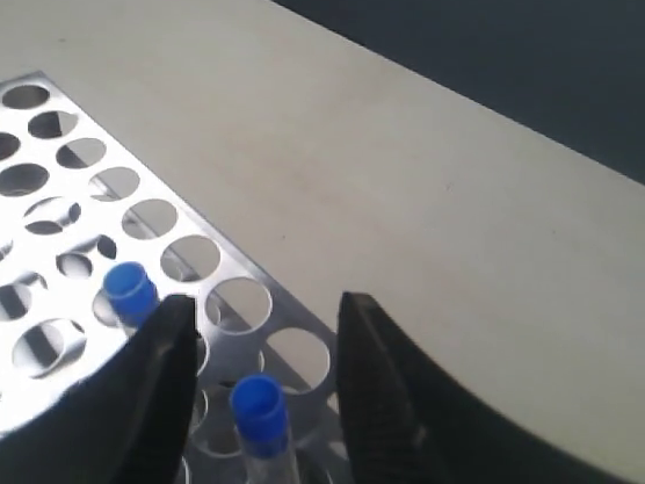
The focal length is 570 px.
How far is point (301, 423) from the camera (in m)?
0.16
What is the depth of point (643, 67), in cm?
60.9
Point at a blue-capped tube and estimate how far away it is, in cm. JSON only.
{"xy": [130, 291], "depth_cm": 14.3}
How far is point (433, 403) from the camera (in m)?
0.08
